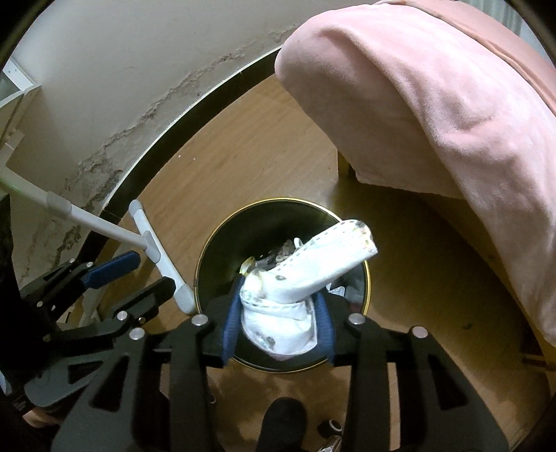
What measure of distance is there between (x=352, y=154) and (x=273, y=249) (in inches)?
9.01

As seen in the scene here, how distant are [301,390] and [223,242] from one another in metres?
0.394

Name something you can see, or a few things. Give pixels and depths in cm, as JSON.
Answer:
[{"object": "white crumpled wrapper", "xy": [313, 264], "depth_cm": 9.3}]

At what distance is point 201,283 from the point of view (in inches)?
10.89

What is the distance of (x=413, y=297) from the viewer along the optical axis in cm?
39.9

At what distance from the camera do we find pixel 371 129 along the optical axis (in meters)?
0.185

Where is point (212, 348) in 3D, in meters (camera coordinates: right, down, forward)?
(-0.023, 0.042, 0.064)

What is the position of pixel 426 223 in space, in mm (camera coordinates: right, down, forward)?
(369, -11, 439)

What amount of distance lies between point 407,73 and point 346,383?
1.797ft

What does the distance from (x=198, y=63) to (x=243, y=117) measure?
10.65 inches

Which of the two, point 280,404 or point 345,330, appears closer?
point 345,330

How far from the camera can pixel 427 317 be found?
37.2 centimetres

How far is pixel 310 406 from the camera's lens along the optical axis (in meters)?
0.372

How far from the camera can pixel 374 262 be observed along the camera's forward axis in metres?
0.448

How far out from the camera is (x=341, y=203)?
1.668ft

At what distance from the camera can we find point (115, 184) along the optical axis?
607 mm

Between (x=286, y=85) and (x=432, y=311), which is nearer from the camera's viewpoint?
(x=286, y=85)
